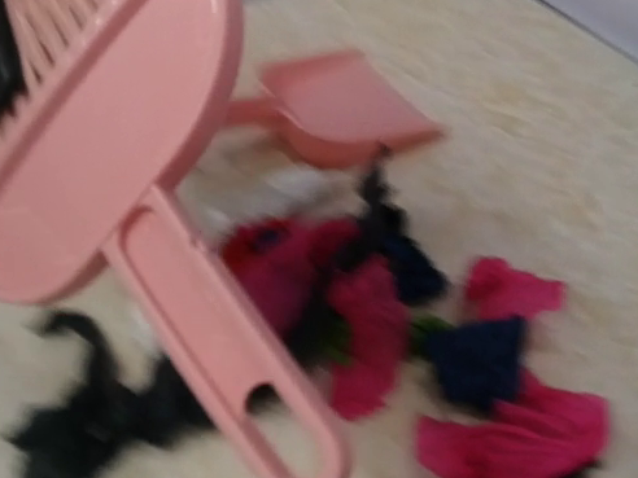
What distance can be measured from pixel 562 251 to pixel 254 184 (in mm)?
233

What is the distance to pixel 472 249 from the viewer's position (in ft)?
1.472

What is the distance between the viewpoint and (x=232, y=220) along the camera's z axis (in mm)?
480

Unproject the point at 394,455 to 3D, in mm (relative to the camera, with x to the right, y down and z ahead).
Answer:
(40, 117, 345)

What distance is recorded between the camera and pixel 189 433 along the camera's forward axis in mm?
360

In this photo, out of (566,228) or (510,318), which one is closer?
(510,318)

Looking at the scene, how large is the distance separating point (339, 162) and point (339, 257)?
0.156m

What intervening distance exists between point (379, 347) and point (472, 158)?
211 mm

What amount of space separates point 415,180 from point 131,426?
0.277 m

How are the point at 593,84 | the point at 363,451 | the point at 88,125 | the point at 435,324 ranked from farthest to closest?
the point at 593,84, the point at 435,324, the point at 363,451, the point at 88,125

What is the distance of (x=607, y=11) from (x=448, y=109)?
268 millimetres

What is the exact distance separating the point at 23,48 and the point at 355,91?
17.12 inches

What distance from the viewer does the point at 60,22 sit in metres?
0.175

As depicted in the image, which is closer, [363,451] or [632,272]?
[363,451]

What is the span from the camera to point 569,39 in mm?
656

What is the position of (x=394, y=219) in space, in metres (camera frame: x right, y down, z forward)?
(0.053, -0.014, 0.458)

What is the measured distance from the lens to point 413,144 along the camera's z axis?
0.534m

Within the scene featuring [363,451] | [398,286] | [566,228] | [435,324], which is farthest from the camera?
[566,228]

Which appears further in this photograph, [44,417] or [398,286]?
[398,286]

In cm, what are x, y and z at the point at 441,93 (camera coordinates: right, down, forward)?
(11.1, -13.2, 58.7)

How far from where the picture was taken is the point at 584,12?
702 mm

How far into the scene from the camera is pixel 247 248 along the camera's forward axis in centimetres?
42.5

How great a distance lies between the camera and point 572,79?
0.599 m
